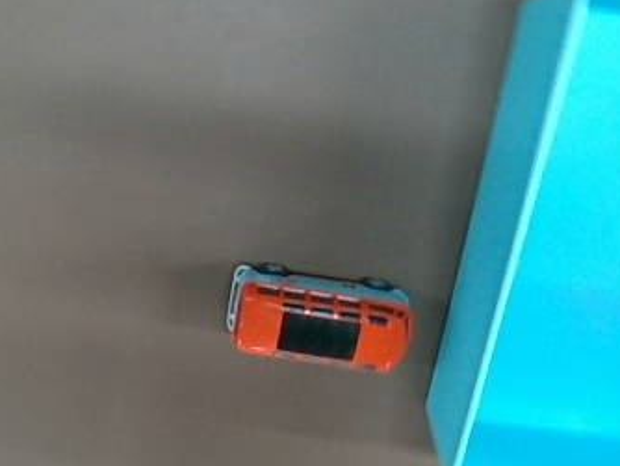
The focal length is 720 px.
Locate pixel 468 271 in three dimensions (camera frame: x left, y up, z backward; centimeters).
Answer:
(-10.0, -2.6, -47.9)

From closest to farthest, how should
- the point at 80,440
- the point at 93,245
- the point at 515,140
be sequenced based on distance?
the point at 515,140 < the point at 93,245 < the point at 80,440

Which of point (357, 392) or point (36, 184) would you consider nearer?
point (36, 184)

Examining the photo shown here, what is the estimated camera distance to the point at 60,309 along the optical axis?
498mm

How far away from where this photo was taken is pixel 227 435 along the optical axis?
21.27 inches

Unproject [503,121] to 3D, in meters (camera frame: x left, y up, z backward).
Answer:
(-0.112, 0.065, -0.445)

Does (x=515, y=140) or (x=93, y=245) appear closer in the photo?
(x=515, y=140)

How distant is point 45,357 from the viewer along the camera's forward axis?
0.508 metres

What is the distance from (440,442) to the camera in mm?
468

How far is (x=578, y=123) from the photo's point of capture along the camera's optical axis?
49.4 cm

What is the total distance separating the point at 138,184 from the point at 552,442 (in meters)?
0.349

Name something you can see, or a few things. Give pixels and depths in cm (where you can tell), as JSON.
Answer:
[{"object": "box", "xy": [498, 316]}, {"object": "bus", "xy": [322, 320], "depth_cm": 45.8}]

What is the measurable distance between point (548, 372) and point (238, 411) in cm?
22.8

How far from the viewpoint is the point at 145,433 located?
0.534 metres

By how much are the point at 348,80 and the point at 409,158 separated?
6.6 cm

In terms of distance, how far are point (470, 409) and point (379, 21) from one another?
0.240 meters

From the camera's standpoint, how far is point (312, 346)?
0.464 m

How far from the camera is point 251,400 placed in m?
0.534
